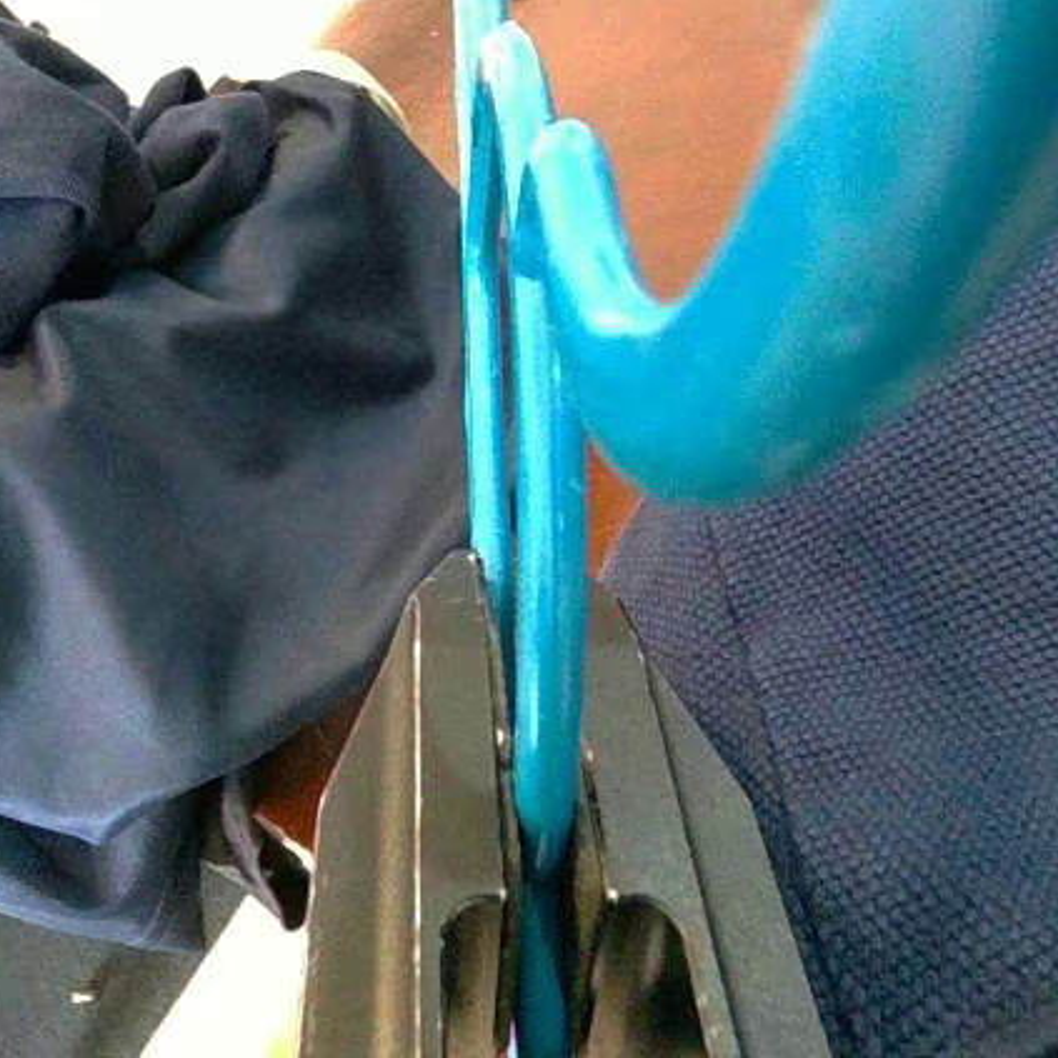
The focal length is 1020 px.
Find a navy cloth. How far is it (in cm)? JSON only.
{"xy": [83, 396], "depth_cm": 27.4}
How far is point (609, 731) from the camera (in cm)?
7.5
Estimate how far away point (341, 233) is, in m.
0.341
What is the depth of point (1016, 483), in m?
0.109
